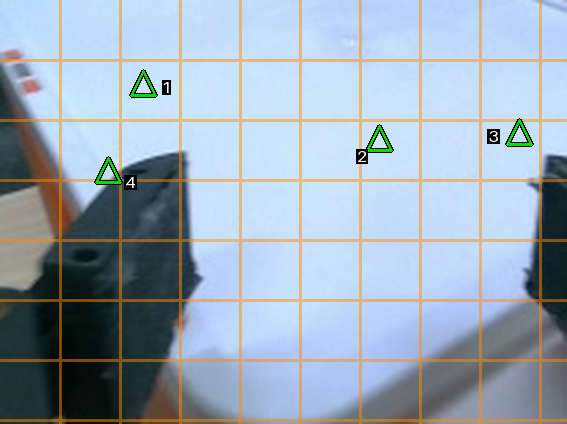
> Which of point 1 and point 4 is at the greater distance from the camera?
point 1
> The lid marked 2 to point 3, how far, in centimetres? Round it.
4 cm
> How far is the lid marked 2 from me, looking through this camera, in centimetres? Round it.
17 cm
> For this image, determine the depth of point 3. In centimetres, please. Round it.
18 cm
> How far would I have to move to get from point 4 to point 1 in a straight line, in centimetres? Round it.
5 cm
